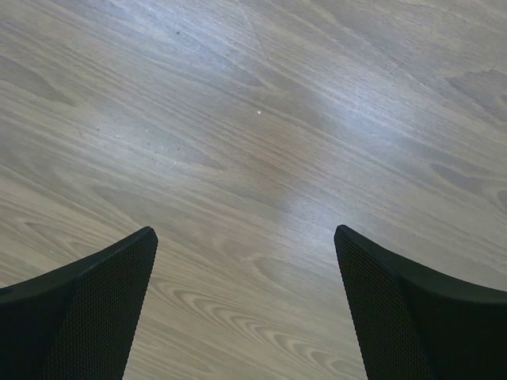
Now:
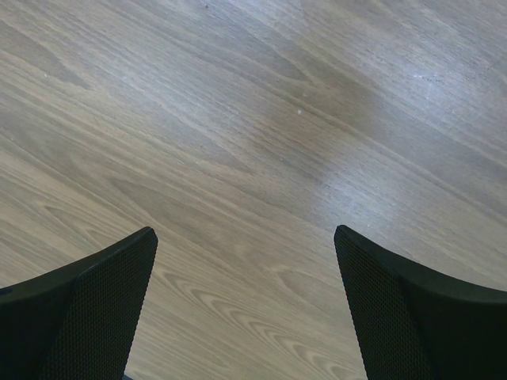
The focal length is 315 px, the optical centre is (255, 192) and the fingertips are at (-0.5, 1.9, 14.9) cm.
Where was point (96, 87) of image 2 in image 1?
[82, 103]
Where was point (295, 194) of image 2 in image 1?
[262, 184]
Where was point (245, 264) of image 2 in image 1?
[222, 256]
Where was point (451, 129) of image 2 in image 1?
[378, 116]
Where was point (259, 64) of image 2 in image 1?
[223, 75]
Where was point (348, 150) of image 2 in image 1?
[301, 140]
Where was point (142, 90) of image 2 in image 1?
[124, 103]
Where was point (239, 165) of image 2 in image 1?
[212, 163]
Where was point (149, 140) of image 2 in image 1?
[130, 147]
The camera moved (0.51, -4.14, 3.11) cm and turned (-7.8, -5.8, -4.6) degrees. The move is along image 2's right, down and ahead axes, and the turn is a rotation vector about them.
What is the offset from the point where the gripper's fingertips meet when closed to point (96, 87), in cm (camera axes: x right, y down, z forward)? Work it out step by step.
Same point in image 1: (82, 103)
Lens distortion: small
With the camera's turn undone = (82, 103) rotated by (7.8, 5.8, 4.6) degrees = (123, 48)
Shift in y = 48 − 87 = -39 px
Pixels from centre = 48 − 192 = -144 px
Depth = (focal length × move down − pixels from centre × move ahead) / shift = (315 × (-4.14) − (-144) × 3.11) / (-39) = (-1304.1 − (-447.84)) / (-39) = -856.26 / (-39) = 22.0 cm
Right of the camera ≈ -11.2 cm
Down from the camera ≈ -7.5 cm
Offset = (right, down, depth) − fingertips = (-11.2, -7.5, 22.0) − (-0.5, 1.9, 14.9) = (-10.7, -9.4, 7.1) cm
Is that point where the fingertips would close? no
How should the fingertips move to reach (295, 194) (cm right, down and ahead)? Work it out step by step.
Same point in image 1: (262, 184)
Lens distortion: small
With the camera's turn undone = (262, 184) rotated by (7.8, 5.8, 4.6) degrees = (297, 142)
Shift in y = 142 − 194 = -52 px
Pixels from centre = 142 − 192 = -50 px
Depth = (focal length × move down − pixels from centre × move ahead) / shift = (315 × (-4.14) − (-50) × 3.11) / (-52) = (-1304.1 − (-155.5)) / (-52) = -1148.6 / (-52) = 22.1 cm
Right of the camera = (x − centre x) × depth / focal length = (295 − 255) × 22.1 / 315 = 2.8 cm
Down from the camera = (y − centre y) × depth / focal length = (194 − 192) × 22.1 / 315 = 0.1 cm
Offset = (right, down, depth) − fingertips = (2.8, 0.1, 22.1) − (-0.5, 1.9, 14.9) = (3.3, -1.8, 7.2) cm
Is that point where the fingertips would close? no
